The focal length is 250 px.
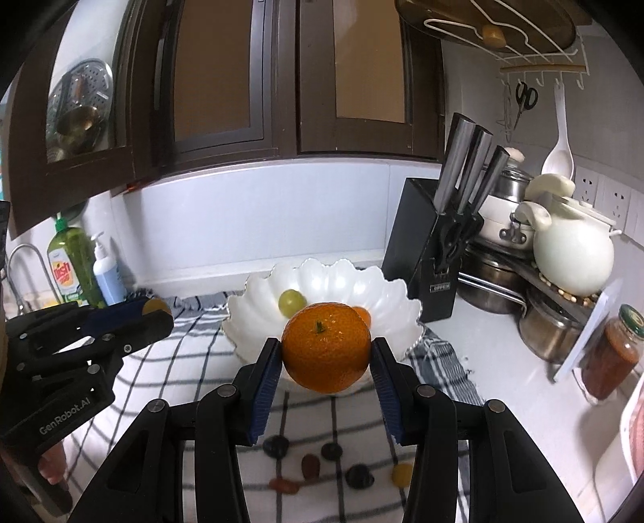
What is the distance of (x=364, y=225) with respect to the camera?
503mm

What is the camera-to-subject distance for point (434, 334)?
0.363m

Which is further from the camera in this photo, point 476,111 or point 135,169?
point 476,111

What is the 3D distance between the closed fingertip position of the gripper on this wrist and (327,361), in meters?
0.025

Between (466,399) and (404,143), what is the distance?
1.713 ft

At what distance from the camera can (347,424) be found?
249mm

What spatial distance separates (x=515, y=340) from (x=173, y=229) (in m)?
0.685

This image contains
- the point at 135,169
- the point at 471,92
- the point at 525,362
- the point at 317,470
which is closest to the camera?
the point at 317,470

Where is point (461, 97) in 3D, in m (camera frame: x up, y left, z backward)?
(0.408, -0.308, -0.390)

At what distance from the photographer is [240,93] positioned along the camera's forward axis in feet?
1.448

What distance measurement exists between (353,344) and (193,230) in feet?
1.461

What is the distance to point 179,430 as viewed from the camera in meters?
0.061

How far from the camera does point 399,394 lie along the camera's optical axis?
0.247 ft

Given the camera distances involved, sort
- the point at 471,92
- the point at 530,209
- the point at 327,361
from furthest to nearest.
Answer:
1. the point at 471,92
2. the point at 530,209
3. the point at 327,361

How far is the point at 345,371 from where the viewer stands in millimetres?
106

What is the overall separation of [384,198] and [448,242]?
0.678 ft

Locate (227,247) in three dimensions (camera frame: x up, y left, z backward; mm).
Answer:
(60, 197, -470)

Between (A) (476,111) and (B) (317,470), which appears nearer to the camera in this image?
(B) (317,470)

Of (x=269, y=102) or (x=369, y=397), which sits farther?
(x=269, y=102)

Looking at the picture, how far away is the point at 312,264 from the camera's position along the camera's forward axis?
0.463m

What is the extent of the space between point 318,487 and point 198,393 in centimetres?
19.8

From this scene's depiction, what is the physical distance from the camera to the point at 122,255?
41.8 cm

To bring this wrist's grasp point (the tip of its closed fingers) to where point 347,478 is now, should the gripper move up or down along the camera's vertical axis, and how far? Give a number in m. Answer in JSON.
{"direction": "down", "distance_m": 0.158}

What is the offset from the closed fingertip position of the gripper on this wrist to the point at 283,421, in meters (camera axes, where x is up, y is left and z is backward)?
(-0.133, 0.050, -0.123)

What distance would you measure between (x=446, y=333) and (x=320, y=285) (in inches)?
9.45

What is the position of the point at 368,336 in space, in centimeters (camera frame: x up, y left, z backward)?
(-2.9, -2.0, -11.6)

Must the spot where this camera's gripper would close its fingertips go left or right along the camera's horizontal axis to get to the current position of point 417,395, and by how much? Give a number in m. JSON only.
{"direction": "right", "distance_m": 0.030}
